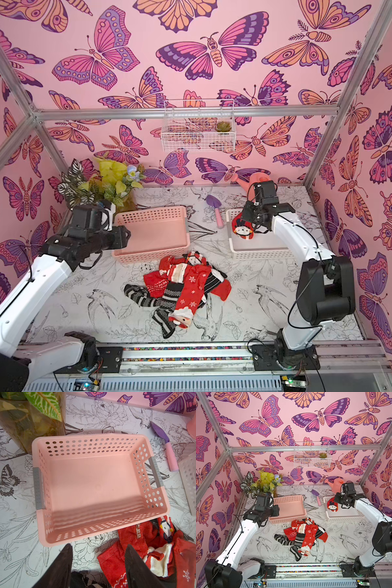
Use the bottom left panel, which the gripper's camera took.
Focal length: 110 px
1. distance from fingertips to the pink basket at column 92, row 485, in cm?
23.2 centimeters
